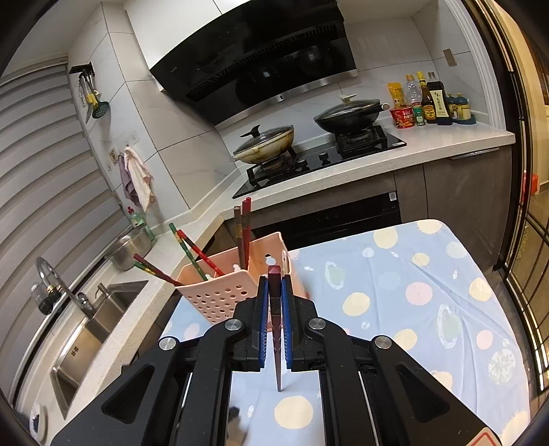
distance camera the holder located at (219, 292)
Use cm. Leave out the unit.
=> 29.6
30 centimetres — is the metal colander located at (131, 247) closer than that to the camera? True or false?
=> false
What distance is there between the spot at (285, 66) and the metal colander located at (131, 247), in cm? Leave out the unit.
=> 111.5
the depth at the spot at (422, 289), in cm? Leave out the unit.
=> 27.3
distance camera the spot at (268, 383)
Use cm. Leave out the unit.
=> 25.6
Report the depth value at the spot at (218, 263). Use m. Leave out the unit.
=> 0.345
